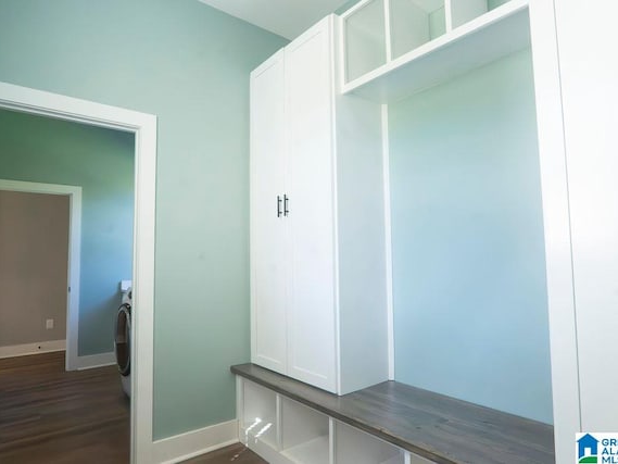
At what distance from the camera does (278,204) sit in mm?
2367

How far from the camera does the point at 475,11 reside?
1720 millimetres

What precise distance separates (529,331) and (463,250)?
1.51 feet

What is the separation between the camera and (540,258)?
159cm

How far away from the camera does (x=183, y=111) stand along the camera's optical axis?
242 centimetres

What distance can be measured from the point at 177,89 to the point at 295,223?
1.17 meters

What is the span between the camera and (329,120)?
2.01 metres

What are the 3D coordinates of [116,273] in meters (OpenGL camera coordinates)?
(-2.43, -0.52, -4.72)

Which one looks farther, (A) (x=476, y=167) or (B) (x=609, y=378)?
(A) (x=476, y=167)

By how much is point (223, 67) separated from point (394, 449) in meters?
2.62

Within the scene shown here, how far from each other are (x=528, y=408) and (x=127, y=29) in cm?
289

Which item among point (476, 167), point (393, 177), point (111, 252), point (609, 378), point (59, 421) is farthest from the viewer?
point (111, 252)

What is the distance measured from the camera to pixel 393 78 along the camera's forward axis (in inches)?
75.2

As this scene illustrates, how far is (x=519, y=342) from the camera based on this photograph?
164cm

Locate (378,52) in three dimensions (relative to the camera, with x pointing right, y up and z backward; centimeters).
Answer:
(41, 104, -217)

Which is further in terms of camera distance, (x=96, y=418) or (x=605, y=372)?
(x=96, y=418)

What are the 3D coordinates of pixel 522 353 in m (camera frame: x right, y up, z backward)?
(0.93, -0.53, -1.63)

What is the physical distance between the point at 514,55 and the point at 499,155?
448 mm

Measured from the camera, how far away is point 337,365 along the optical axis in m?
1.92

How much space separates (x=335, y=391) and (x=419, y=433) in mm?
527

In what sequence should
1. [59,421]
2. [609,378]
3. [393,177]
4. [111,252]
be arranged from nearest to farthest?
1. [609,378]
2. [393,177]
3. [59,421]
4. [111,252]

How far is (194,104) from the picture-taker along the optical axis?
247 centimetres

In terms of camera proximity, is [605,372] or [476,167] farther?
[476,167]
